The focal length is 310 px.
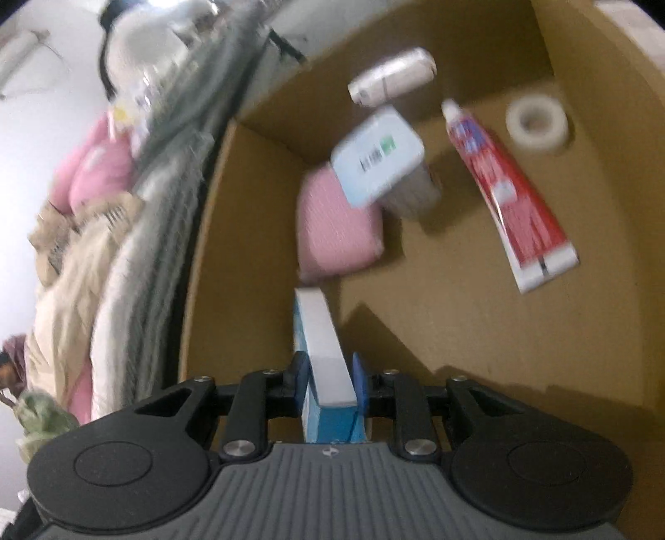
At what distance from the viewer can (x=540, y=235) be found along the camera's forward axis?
160 millimetres

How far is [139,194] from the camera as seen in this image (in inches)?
19.56

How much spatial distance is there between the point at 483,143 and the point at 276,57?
1093mm

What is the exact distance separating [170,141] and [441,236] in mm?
586

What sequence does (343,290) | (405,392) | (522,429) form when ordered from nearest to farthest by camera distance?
(522,429) → (405,392) → (343,290)

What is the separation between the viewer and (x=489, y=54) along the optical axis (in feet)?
0.532

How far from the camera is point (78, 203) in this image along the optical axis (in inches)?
24.12

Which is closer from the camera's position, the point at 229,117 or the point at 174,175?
the point at 174,175

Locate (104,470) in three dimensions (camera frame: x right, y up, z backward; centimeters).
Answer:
(-4.1, -3.4, -3.7)

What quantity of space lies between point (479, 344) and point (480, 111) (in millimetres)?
188

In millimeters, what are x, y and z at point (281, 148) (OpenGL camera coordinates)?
(-51, 136, -287)

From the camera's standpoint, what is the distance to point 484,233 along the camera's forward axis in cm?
19.4

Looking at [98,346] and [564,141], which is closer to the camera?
[564,141]

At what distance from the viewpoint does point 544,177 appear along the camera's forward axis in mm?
167

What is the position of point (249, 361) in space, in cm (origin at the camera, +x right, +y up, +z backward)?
(-6.4, -5.9, -22.9)

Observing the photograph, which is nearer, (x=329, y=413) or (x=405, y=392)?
(x=405, y=392)

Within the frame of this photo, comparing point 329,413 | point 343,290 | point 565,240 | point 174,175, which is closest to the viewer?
point 329,413

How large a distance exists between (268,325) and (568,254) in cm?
22.5

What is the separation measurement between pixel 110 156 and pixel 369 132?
80.9 cm

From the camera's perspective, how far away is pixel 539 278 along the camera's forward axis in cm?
16.0

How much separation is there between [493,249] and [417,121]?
139 millimetres

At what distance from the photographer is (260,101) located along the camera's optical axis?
236 millimetres

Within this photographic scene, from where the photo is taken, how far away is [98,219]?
1.808 ft
